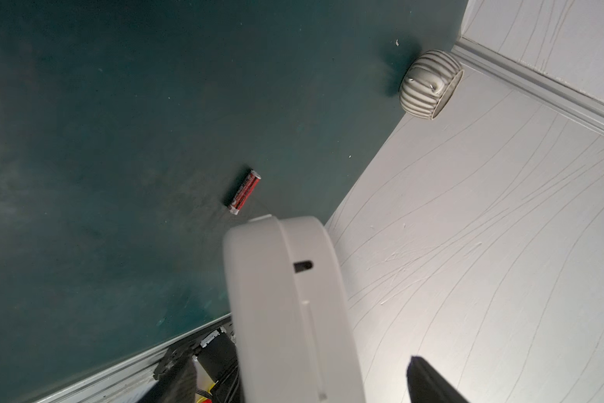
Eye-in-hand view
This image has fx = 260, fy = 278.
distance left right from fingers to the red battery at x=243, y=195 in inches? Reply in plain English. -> 2.4 in left to line up with the red battery at x=243, y=195.
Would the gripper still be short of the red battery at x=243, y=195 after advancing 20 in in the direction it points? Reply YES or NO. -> NO
